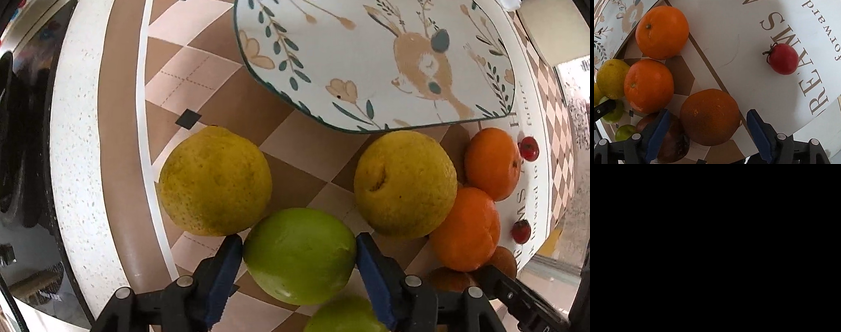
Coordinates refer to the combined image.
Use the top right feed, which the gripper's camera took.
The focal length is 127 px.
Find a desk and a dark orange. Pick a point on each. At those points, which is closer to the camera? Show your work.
Desk: at (780, 94), depth ~ 11.8 cm
Dark orange: at (709, 117), depth ~ 9.0 cm
Comparison: 9.0 < 11.8
Answer: dark orange
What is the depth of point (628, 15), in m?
0.18
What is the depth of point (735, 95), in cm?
13.4
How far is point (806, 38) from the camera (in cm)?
10.4
